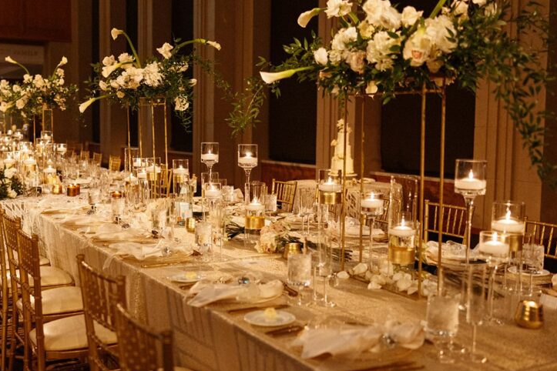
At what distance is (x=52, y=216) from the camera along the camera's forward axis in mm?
4369

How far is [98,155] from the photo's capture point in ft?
29.2

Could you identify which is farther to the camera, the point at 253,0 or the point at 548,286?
the point at 253,0

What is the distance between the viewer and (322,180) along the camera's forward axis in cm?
299

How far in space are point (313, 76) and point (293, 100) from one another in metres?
5.80

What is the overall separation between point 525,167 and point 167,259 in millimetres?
3274

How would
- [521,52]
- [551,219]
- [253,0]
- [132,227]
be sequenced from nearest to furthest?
[521,52], [132,227], [551,219], [253,0]

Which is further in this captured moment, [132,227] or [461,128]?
[461,128]

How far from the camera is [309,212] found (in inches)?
132

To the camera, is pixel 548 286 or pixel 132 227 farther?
pixel 132 227

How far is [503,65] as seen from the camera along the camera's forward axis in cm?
198

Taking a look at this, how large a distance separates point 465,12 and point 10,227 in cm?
241

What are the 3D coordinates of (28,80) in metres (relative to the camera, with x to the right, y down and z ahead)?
(-2.76, -1.16, 7.09)

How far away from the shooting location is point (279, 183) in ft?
20.3

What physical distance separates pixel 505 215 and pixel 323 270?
685 mm

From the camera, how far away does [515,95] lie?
1929 mm

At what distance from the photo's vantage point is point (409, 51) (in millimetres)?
2145

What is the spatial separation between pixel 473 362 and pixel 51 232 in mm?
3246

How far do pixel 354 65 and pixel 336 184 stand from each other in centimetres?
72

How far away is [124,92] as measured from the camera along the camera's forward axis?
4.52m

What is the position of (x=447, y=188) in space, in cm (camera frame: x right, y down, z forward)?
(151, 3, 593)

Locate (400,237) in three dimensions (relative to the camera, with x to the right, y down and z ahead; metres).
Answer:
(0.50, 0.21, 2.69)

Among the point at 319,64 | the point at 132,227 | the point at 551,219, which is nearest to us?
the point at 319,64
